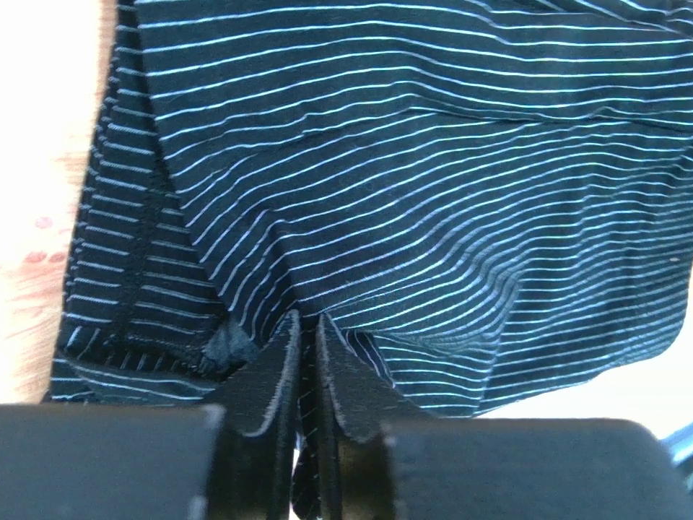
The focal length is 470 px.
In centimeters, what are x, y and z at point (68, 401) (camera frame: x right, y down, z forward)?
(-8.6, 4.4, 13.8)

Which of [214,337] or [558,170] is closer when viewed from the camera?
[214,337]

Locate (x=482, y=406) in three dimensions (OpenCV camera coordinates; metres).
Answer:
(0.061, 0.067, 0.216)

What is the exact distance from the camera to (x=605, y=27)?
0.550 feet

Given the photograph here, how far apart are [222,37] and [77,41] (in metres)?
0.036

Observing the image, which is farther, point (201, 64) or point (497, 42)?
point (497, 42)

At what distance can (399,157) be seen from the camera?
0.155m

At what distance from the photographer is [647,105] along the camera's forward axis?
0.184m

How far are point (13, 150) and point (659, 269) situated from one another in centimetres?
25.6

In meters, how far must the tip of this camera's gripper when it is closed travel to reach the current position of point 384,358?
0.041

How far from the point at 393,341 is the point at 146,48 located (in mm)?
125

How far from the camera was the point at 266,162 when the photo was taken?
14.0 centimetres

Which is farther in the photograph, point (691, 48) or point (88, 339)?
point (691, 48)

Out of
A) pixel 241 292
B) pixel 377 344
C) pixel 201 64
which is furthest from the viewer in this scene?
pixel 377 344

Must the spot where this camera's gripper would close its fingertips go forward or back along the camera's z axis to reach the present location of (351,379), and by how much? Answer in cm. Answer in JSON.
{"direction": "back", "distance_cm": 5.5}

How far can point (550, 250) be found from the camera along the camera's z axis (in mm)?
201

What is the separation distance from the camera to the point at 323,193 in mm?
149

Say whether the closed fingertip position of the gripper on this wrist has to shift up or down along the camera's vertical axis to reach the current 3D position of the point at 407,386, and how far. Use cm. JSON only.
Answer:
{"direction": "down", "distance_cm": 2.9}

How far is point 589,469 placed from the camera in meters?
0.033

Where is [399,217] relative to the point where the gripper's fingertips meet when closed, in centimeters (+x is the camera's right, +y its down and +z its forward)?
(3.0, -3.5, 1.1)

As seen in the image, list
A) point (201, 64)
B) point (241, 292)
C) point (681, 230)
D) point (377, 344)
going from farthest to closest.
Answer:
1. point (681, 230)
2. point (377, 344)
3. point (241, 292)
4. point (201, 64)

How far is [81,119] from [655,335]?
0.847ft

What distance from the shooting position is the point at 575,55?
0.166m

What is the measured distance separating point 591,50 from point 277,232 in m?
0.125

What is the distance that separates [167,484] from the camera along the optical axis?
3.0 centimetres

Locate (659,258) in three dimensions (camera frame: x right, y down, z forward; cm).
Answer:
(14.1, -0.1, 22.2)

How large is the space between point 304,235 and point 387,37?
0.211 ft
